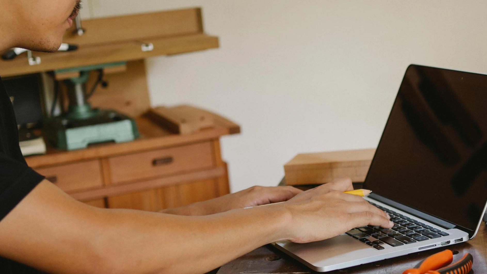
> How far off is the silver laptop from whoever took this picture? Roughly is fine.
From the viewpoint of this photo, the silver laptop is 110 centimetres away.
> In three-dimensional space, how far apart are the laptop keyboard at column 397, row 232 and the silver laptop at column 430, row 167? Roughly is fine.
Measured in 3D, the distance from the laptop keyboard at column 397, row 232 to the silver laptop at column 430, row 167 is 12 centimetres.
> camera to the spot at column 464, row 91 longer than camera to the spot at column 133, row 260?
Yes
> Is the laptop keyboard less than 40 centimetres away from where the picture was taken?
No
